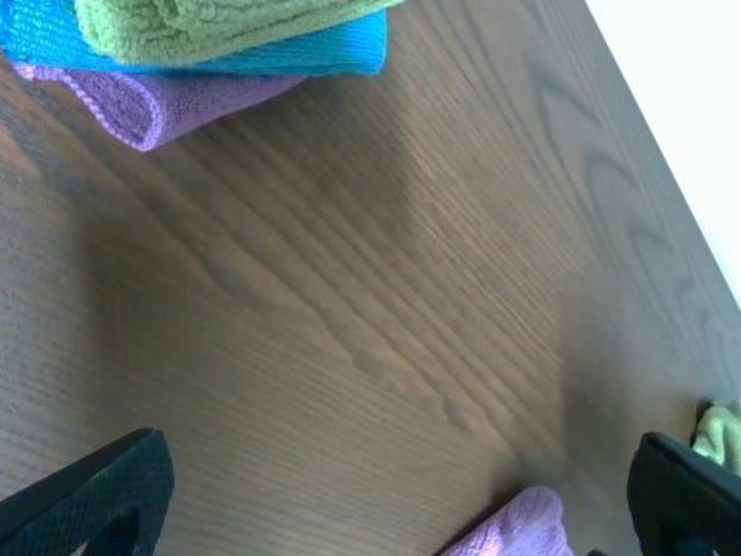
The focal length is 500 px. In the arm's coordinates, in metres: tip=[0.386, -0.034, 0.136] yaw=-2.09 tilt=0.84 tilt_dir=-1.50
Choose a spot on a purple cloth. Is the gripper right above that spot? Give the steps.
Purple cloth: at (150, 107)
Going straight down, the gripper lands at: (149, 351)
Error right in the image: about -0.010 m
Error up in the image: about 0.089 m
Image right, in the arm's axes = (cos(yaw), sin(yaw)) = (cos(-2.09), sin(-2.09)) = (-0.496, -0.868)
Image up, in the arm's axes = (-sin(yaw), cos(yaw)) = (0.868, -0.496)
Move = error right * image right + error up * image up = -0.010 * (-0.496, -0.868) + 0.089 * (0.868, -0.496) = (0.082, -0.035) m
New position = tip + move = (0.386, -0.034) + (0.082, -0.035) = (0.468, -0.069) m
Length of the move = sqrt(0.082^2 + (-0.035)^2) = 0.089 m
Lined up (within 0.02 m)? 0.089 >= 0.02, so no
